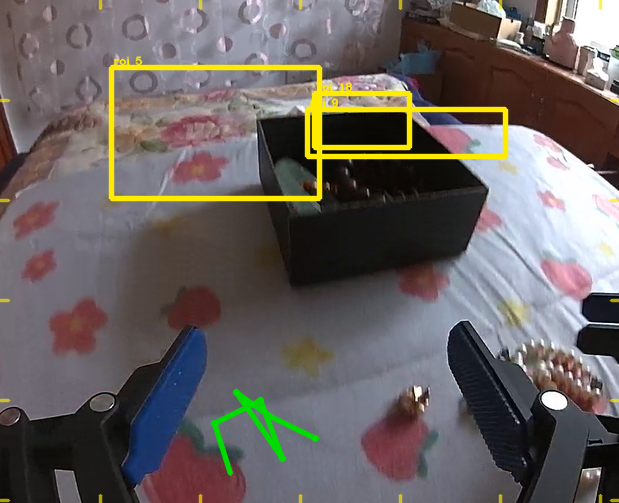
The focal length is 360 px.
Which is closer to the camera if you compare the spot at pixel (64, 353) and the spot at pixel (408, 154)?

The spot at pixel (64, 353)

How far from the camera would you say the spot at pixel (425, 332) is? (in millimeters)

Around 193 millimetres

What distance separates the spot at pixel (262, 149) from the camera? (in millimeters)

Around 252 millimetres

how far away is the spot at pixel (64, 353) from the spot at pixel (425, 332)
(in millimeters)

Around 212 millimetres

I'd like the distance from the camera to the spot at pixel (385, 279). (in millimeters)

Around 222 millimetres

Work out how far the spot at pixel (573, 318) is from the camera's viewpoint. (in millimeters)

Around 193 millimetres

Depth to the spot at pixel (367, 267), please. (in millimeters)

Around 218 millimetres

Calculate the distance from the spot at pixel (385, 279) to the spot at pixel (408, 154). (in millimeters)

Around 118 millimetres

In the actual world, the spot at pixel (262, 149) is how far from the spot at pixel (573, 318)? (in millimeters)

Around 251 millimetres

